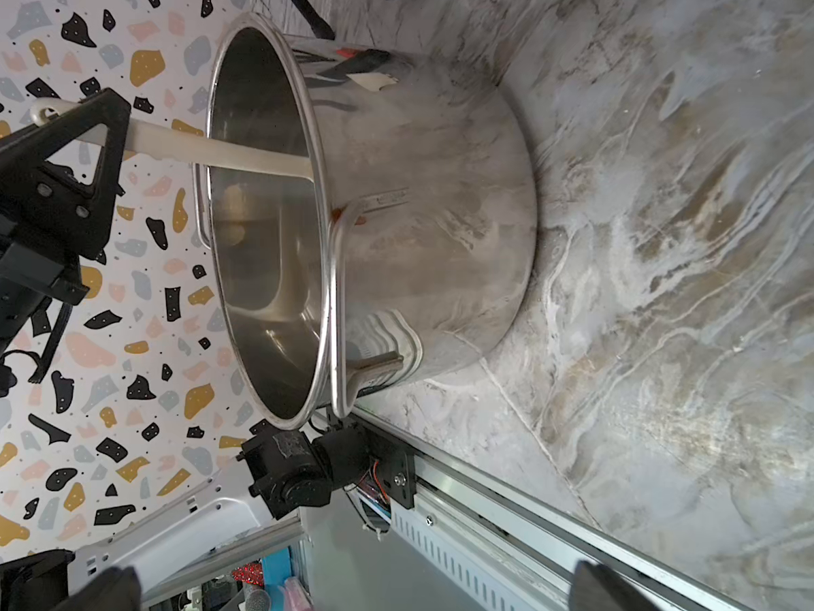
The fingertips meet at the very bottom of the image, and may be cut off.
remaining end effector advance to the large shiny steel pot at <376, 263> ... 6.7 inches
